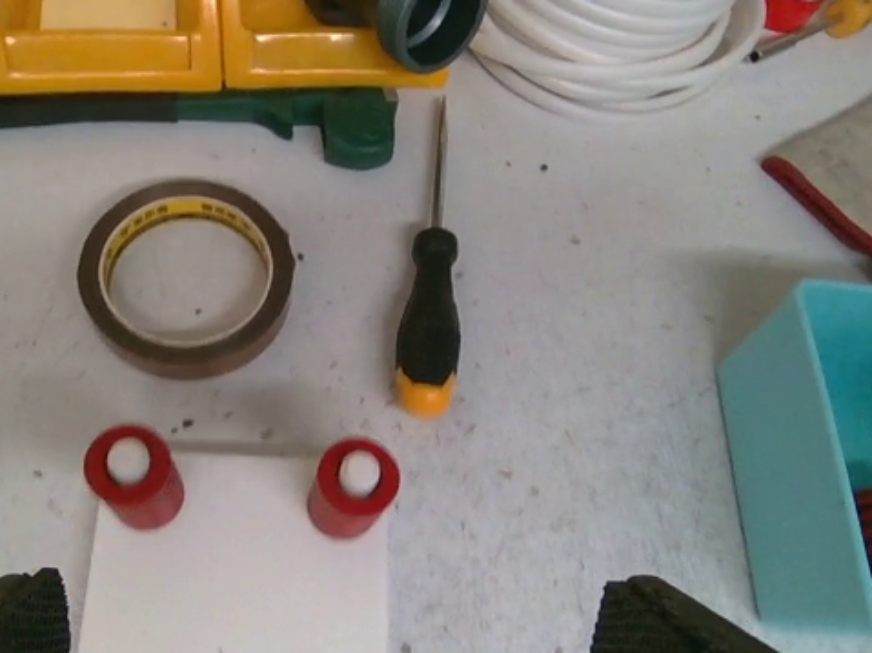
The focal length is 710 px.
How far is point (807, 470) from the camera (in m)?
0.282
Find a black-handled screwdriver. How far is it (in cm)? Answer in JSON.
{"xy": [426, 315], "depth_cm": 32.5}
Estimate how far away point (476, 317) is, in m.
0.358
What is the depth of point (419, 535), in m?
0.312
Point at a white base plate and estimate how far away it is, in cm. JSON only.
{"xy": [235, 632], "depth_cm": 27.5}
